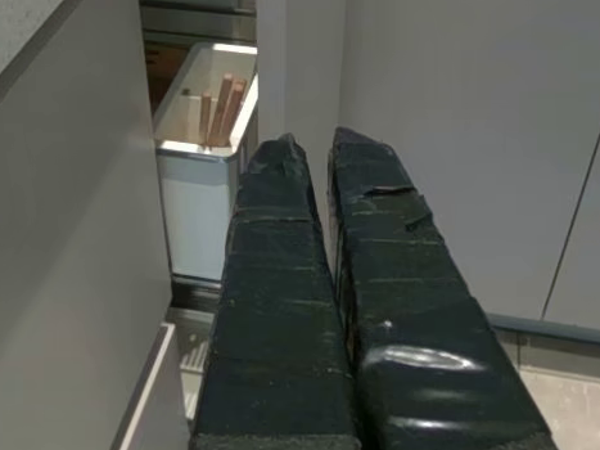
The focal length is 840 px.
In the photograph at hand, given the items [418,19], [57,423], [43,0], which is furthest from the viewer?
[418,19]

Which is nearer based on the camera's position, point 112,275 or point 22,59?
point 22,59

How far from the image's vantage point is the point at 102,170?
487 millimetres

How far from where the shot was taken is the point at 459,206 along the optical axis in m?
1.010

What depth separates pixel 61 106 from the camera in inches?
16.35

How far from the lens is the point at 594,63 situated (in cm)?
85.9

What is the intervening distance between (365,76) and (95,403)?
0.504 metres

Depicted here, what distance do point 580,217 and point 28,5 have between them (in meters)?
0.801

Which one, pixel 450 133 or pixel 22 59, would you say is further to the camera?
pixel 450 133

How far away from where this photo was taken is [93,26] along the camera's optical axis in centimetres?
43.9

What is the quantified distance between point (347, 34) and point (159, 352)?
1.294ft

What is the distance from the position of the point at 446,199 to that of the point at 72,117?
64.7 centimetres

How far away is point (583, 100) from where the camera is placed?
887 mm

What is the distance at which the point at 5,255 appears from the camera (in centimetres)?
38.0

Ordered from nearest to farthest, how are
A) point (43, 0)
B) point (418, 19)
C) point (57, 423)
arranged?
point (43, 0) → point (57, 423) → point (418, 19)

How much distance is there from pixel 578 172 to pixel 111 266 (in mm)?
604

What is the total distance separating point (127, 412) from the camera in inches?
24.94

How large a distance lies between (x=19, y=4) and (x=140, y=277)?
31.5 centimetres

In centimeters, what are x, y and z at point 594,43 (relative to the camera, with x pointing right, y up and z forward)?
(28.7, 18.0, 84.4)

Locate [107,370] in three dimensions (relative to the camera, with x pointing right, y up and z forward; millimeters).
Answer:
(-130, -97, 554)

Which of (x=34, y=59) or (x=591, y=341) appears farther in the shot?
(x=591, y=341)

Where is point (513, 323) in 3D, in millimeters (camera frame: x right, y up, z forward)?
(278, -130, 1142)

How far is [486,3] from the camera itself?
836mm
